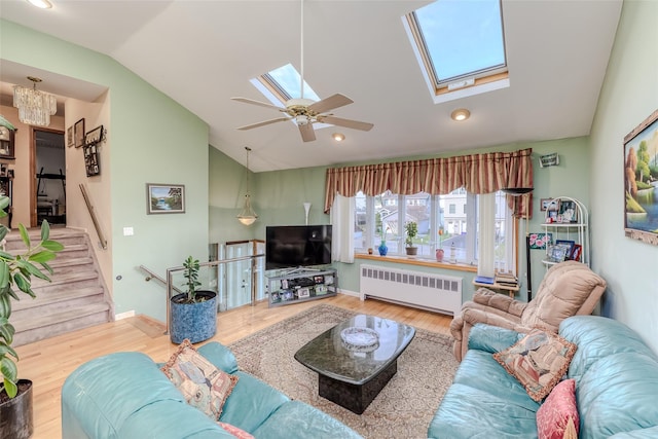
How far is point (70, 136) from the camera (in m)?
4.805
